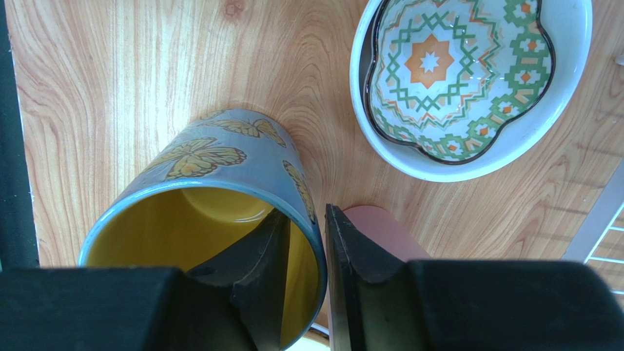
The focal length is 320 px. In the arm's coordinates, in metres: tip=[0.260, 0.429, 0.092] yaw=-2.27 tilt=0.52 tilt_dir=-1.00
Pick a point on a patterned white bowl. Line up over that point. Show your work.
Patterned white bowl: at (520, 134)
Going straight down, the gripper lands at: (306, 210)
Error right in the picture ≈ 0.121 m
Error up in the picture ≈ 0.027 m
Picture right, in the arm's axes = (cos(yaw), sin(yaw)) = (cos(-2.27), sin(-2.27)) = (-0.644, -0.765)
Picture up, in the arm's axes = (-sin(yaw), cos(yaw)) = (0.765, -0.644)
Move = error right · picture right + error up · picture up = 0.121 · (-0.644, -0.765) + 0.027 · (0.765, -0.644) = (-0.057, -0.110) m
Goal = tip + move = (0.260, 0.429) + (-0.057, -0.110) = (0.203, 0.319) m
Length of the move = √((-0.057)² + (-0.110)²) = 0.124 m
Already lined up (within 0.02 m)? 0.124 ≥ 0.02, so no
